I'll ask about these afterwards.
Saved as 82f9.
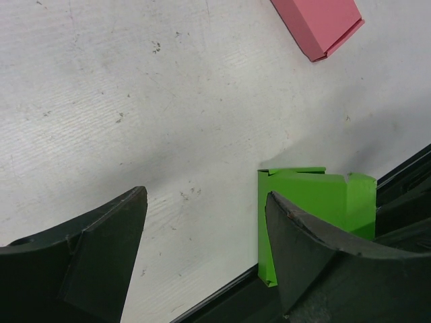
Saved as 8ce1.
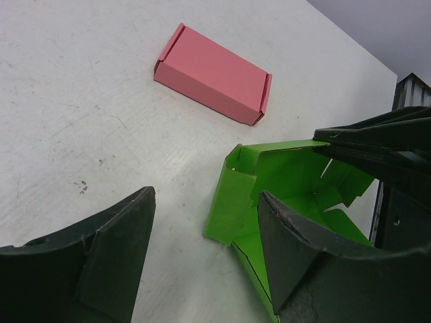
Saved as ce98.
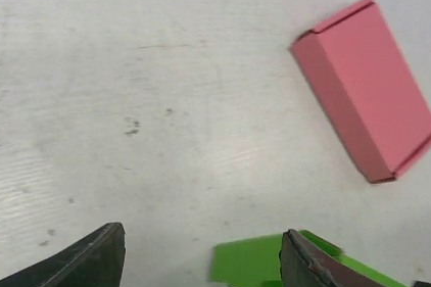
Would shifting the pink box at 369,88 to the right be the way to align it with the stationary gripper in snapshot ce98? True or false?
false
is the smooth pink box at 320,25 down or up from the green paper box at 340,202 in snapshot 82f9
up
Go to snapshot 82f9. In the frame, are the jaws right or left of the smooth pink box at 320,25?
left
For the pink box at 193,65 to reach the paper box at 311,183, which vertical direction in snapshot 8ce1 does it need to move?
down
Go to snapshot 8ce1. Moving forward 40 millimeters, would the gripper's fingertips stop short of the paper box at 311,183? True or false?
true
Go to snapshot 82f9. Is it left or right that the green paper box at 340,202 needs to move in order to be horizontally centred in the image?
left
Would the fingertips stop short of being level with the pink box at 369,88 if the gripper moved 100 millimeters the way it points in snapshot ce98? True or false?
true
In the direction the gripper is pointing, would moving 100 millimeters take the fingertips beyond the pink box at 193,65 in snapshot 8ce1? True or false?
false
